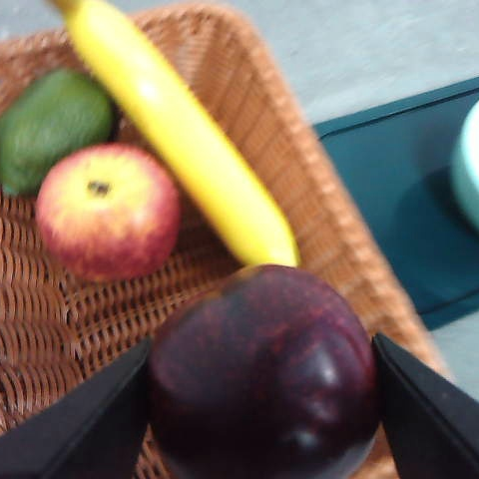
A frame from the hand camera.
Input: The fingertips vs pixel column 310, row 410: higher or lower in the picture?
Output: The fingertips are higher in the picture.
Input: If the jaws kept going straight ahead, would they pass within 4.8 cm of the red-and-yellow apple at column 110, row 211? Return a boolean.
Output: false
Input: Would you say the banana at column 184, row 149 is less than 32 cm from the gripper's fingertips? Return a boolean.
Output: true
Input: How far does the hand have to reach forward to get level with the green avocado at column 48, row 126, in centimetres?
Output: Looks like 14.6 cm.
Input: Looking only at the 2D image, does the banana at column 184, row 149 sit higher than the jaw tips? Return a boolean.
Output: True.
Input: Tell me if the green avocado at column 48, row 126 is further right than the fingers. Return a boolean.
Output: false
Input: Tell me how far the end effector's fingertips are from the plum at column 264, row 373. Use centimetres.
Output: roughly 3.2 cm
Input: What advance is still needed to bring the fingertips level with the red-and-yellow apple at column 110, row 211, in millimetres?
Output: That'd be 100 mm.
